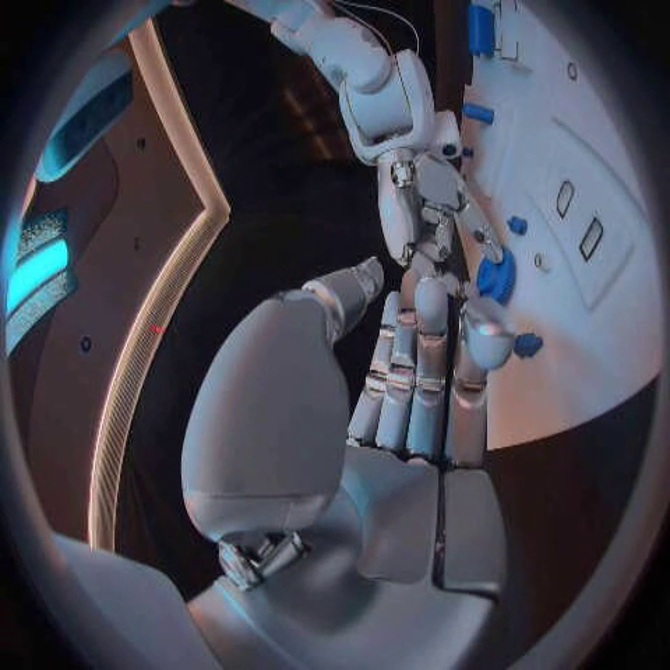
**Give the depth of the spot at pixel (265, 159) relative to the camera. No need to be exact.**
124 centimeters

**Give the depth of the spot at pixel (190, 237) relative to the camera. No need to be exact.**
129 centimeters

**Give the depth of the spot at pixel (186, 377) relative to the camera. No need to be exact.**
103 centimeters

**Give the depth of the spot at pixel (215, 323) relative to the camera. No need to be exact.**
111 centimeters

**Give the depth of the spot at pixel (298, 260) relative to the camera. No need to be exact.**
109 centimeters

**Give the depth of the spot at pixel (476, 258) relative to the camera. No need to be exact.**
26 centimeters

